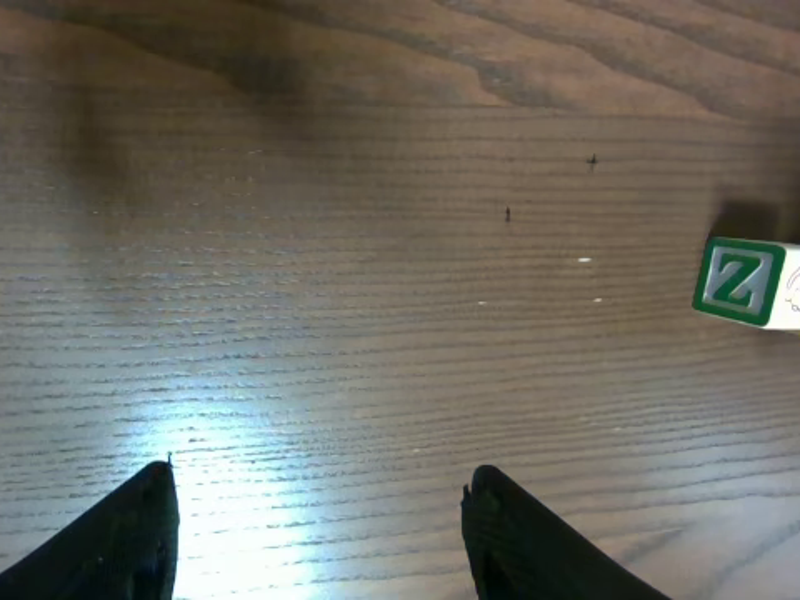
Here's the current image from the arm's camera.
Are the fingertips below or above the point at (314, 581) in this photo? above
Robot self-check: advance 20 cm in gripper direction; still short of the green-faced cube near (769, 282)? no
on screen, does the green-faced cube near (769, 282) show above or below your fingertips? above
